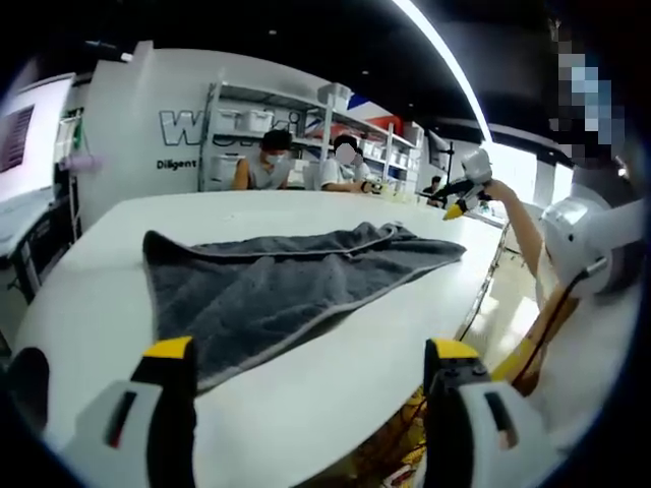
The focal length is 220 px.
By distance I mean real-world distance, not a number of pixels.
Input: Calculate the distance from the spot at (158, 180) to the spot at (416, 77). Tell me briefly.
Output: Approximately 511 cm.
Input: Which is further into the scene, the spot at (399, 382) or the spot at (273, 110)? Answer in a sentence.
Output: My answer is the spot at (273, 110).
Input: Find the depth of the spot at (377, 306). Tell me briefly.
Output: 28 cm from the camera.
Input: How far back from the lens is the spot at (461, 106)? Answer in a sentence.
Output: It's 359 cm away.
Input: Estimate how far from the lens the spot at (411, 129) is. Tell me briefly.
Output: Close to 494 cm.
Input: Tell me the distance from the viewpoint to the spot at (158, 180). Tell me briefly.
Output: Depth: 233 cm.
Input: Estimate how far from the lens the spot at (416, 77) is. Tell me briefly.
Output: Somewhere near 313 cm.
